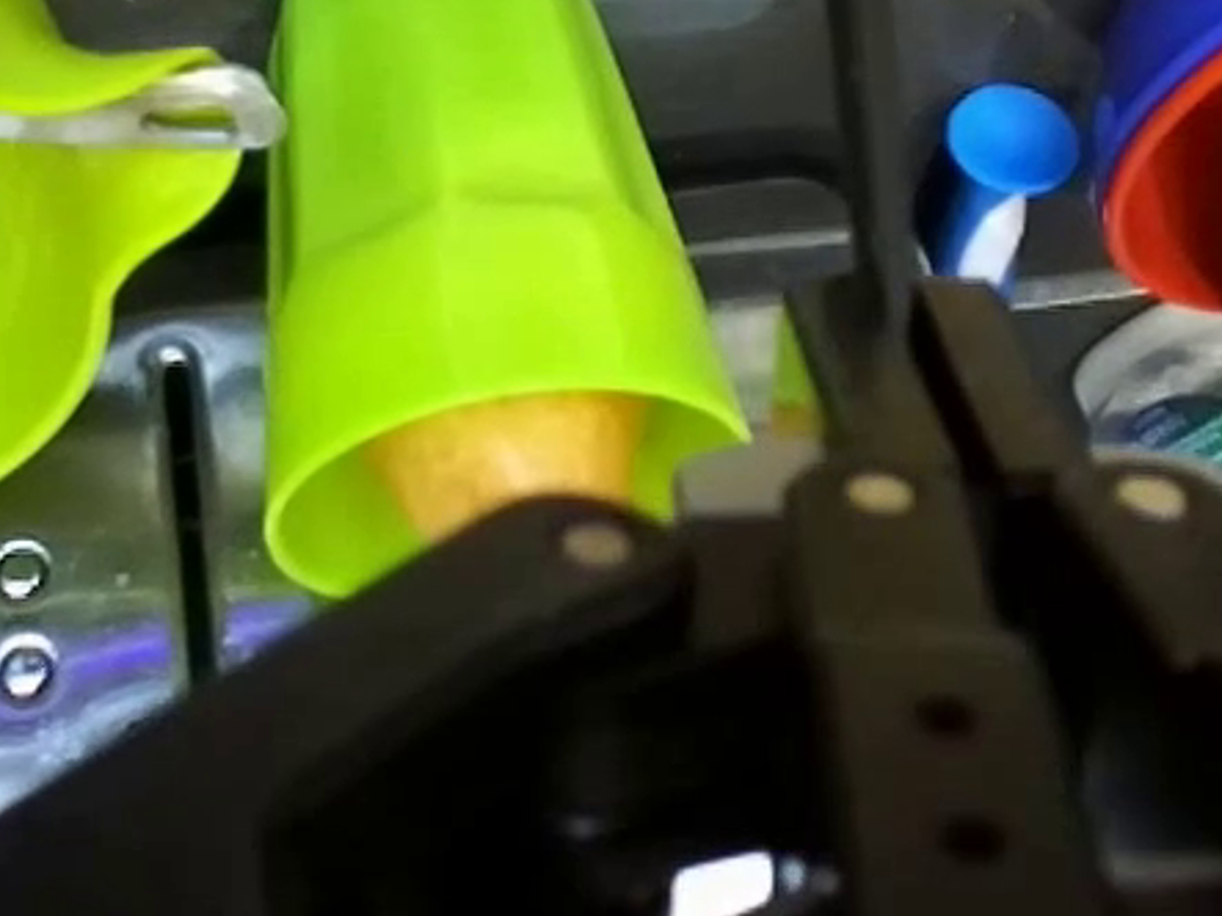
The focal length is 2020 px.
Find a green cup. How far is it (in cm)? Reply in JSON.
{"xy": [486, 282], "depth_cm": 32.9}
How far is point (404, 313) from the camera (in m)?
0.328
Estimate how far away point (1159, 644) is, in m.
0.111
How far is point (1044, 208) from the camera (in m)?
0.516
